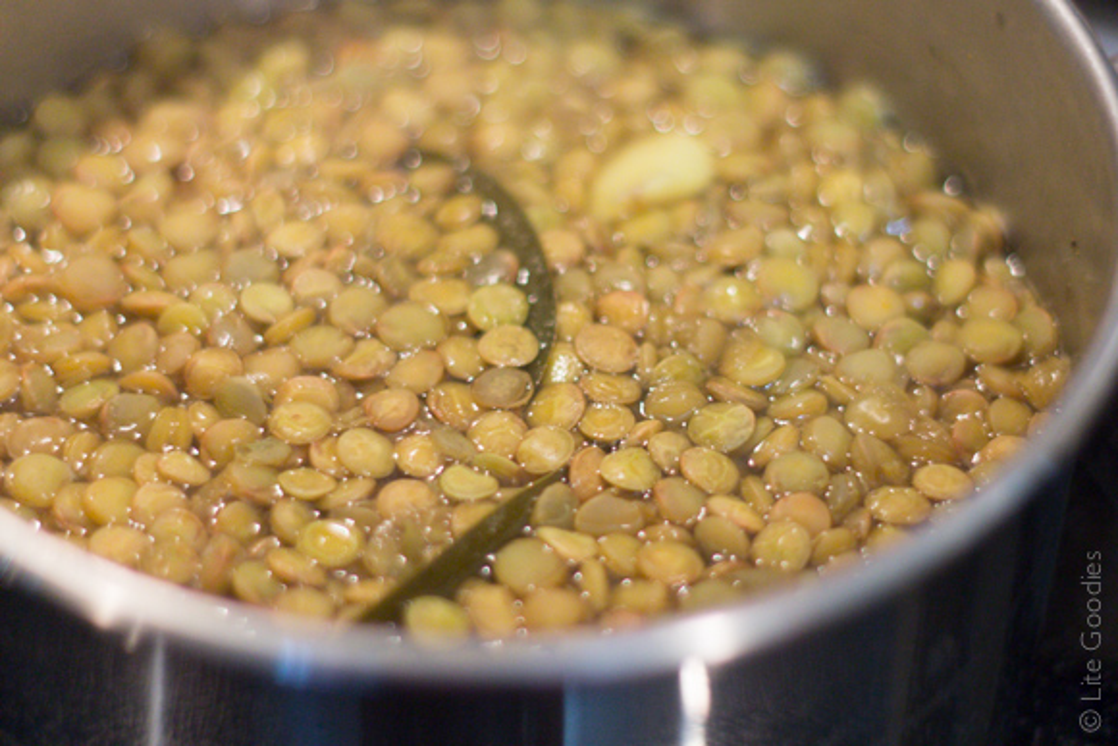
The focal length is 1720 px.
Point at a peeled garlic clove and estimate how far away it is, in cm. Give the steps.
Pixel: (652, 174)
Endpoints: (590, 199), (710, 151)
Apparent size = √((710 - 590)² + (199 - 151)²) = 129 px
True size ≈ 1.9 cm
Distance = focal length × true size / apparent size = 1720 × 1.9 / 129 = 25.3 cm
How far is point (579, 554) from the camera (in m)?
0.21
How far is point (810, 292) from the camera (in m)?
0.24
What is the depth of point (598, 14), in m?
0.29
